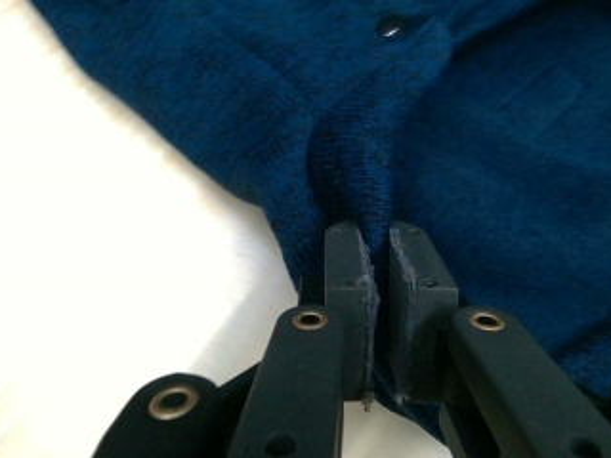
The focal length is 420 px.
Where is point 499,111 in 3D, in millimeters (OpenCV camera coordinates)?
(75, -45, 154)

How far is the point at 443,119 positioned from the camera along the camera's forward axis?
15.5cm

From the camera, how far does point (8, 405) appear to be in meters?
0.136

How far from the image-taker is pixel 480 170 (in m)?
0.139

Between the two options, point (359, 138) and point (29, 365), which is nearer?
point (359, 138)

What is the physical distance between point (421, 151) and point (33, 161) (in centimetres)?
14.8

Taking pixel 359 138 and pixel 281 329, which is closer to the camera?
pixel 281 329

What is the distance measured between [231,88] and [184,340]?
0.089 meters

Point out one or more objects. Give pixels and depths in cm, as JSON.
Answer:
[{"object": "knit", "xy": [358, 163], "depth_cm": 11.2}]

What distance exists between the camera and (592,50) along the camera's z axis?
0.160m

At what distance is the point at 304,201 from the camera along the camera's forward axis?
121mm

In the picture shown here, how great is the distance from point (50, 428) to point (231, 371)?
57 millimetres

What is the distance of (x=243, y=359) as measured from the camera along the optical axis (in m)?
0.135

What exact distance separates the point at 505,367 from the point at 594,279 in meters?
0.075

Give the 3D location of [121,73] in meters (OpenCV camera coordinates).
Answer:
(-0.074, -0.062, 0.171)

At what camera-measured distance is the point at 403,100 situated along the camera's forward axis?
0.431 feet

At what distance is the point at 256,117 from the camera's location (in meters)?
0.144

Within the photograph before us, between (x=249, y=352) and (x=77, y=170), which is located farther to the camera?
(x=77, y=170)
